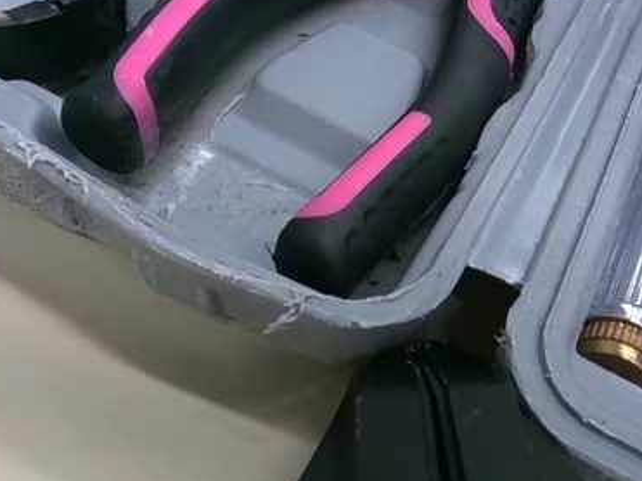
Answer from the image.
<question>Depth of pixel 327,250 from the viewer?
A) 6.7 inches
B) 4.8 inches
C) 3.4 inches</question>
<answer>C</answer>
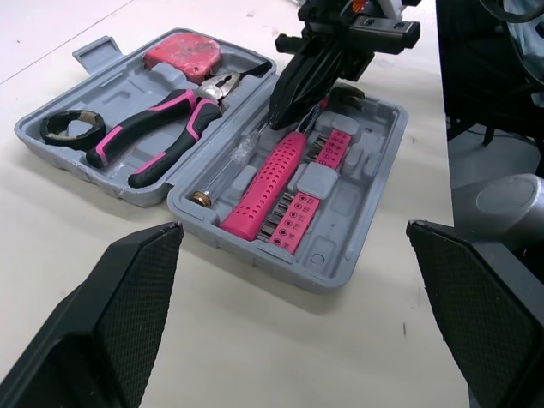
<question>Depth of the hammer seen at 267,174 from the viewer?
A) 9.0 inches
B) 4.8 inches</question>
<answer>A</answer>
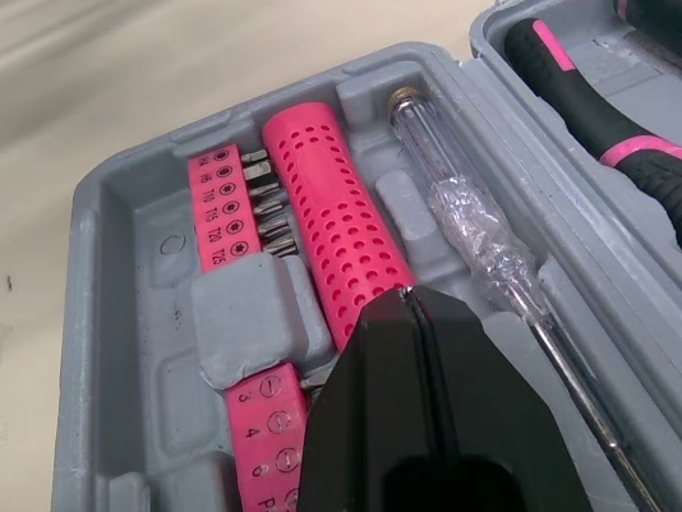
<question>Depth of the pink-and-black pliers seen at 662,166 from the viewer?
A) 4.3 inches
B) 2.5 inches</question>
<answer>A</answer>
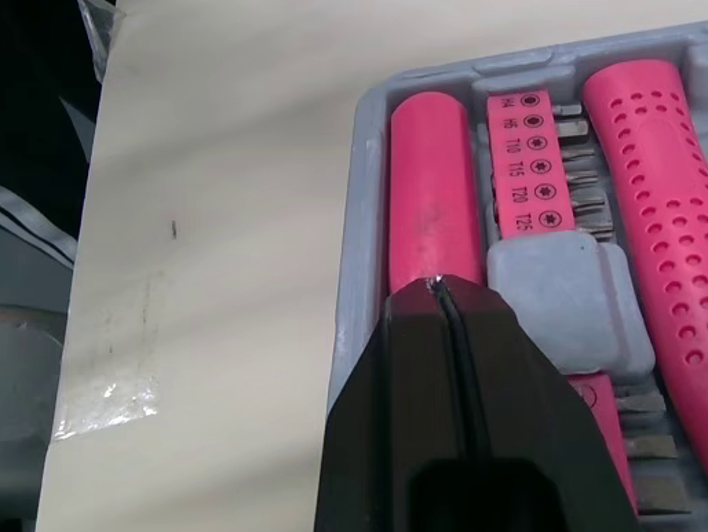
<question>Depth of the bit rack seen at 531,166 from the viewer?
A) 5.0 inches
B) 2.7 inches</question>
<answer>A</answer>
